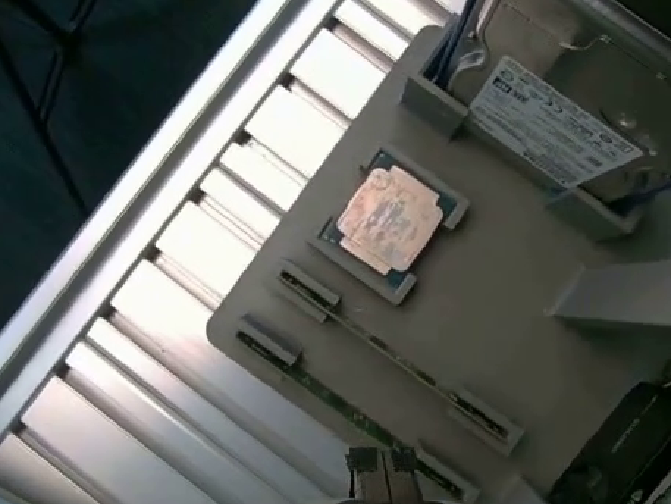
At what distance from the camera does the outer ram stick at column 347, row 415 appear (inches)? I'd estimate 12 inches.
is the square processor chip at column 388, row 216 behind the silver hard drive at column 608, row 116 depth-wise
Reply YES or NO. YES.
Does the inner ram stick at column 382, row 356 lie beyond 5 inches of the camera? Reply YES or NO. YES.
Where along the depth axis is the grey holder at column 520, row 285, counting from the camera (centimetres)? Estimated at 30 centimetres.
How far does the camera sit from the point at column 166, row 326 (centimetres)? I'd say 32 centimetres.
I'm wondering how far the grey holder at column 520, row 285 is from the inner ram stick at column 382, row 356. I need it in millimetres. Looks like 81 millimetres.
